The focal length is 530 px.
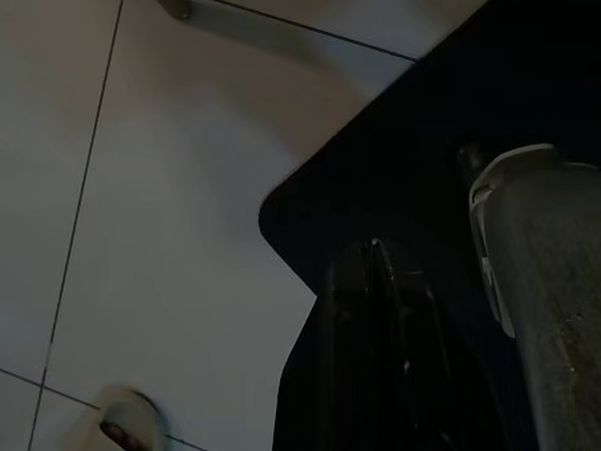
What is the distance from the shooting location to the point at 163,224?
62.9 cm

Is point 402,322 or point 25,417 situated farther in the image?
point 25,417

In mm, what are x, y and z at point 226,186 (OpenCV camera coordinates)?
(-83, -45, 605)

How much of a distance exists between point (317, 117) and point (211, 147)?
124 millimetres

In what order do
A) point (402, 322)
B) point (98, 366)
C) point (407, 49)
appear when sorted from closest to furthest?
point (402, 322) < point (407, 49) < point (98, 366)

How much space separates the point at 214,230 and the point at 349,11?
0.285 meters

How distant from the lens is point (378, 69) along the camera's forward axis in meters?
0.555

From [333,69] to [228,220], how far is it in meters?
0.206

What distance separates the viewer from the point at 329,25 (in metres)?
0.552

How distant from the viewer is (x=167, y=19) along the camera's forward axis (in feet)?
1.876

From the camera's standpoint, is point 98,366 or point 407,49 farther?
point 98,366

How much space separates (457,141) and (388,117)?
0.080m

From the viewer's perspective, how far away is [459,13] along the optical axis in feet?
1.755

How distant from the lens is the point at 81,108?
2.005ft

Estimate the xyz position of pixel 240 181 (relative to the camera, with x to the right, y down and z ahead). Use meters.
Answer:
(-0.066, -0.050, 0.601)

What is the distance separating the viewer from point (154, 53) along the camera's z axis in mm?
582

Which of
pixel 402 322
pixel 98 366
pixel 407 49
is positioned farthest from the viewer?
pixel 98 366

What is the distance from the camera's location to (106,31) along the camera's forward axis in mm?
584

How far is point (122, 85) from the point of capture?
0.597 metres

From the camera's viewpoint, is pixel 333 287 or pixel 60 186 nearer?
pixel 333 287

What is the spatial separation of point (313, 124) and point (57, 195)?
0.318 m

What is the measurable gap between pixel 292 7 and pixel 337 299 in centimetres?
53.1

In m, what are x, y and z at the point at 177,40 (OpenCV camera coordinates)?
(-0.134, -0.202, 0.575)
